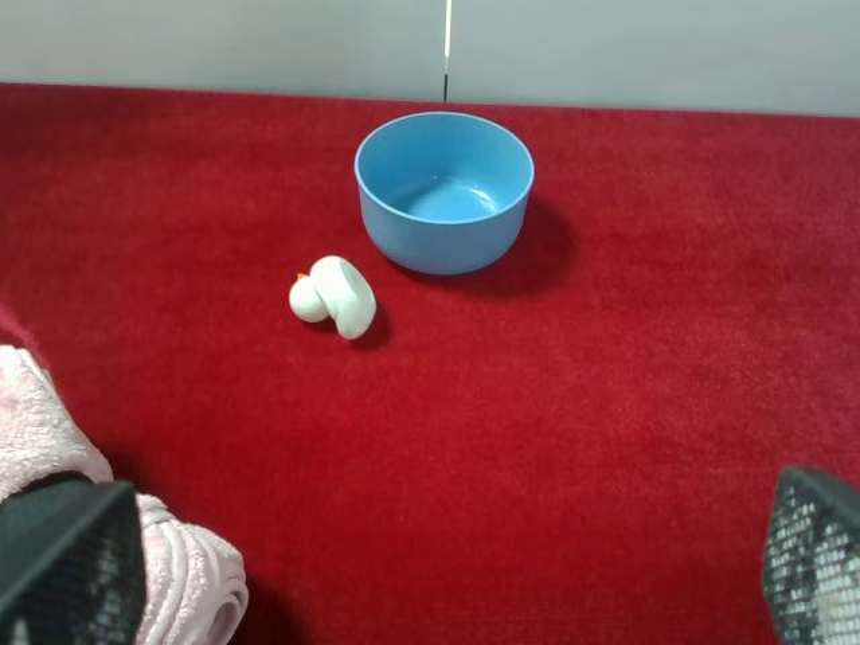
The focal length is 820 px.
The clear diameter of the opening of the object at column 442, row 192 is 0.109 metres.
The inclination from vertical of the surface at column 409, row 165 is 16 degrees.
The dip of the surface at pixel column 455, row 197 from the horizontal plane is 5 degrees.
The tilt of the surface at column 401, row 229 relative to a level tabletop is 81 degrees.
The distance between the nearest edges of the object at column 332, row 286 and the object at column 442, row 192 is 0.033 metres.
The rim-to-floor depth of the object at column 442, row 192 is 0.053 metres.
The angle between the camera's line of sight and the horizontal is 49 degrees.
